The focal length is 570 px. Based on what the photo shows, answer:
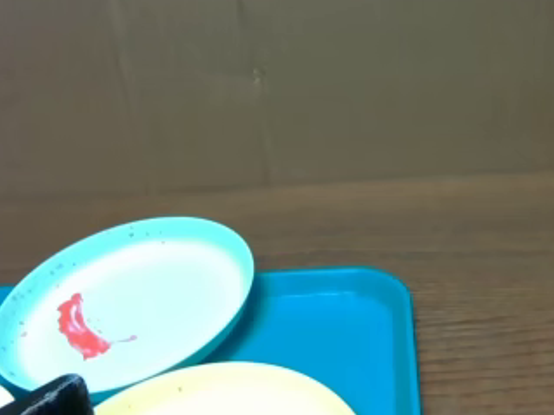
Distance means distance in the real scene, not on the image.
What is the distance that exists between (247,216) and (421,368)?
0.941 feet

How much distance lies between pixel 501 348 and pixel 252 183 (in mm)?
375

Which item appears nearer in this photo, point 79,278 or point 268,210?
point 79,278

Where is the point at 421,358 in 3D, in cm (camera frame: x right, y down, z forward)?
(9.3, 9.8, 35.5)

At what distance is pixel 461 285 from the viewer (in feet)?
1.36

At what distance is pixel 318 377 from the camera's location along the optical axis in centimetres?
35.7

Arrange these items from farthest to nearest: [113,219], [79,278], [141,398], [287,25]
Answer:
[113,219]
[287,25]
[79,278]
[141,398]

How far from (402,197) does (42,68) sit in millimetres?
421

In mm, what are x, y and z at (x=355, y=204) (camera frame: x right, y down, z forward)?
(81, -3, 574)

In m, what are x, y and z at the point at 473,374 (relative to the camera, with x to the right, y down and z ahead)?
(0.121, 0.103, 0.334)

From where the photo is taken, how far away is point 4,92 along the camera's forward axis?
2.255 ft

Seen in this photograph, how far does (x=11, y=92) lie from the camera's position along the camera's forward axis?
68.5 centimetres

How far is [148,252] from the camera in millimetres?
506

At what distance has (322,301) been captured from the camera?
43.0 cm

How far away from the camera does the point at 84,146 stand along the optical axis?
0.69 metres

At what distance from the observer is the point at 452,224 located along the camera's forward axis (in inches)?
19.78

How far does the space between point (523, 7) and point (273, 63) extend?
0.26 m

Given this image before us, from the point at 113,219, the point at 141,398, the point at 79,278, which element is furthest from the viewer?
the point at 113,219

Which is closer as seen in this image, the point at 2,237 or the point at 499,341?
the point at 499,341

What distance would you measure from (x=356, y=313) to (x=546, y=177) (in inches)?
11.27

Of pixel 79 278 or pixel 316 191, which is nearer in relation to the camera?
pixel 79 278

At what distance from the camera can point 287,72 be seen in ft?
1.96

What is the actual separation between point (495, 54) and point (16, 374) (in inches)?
19.16
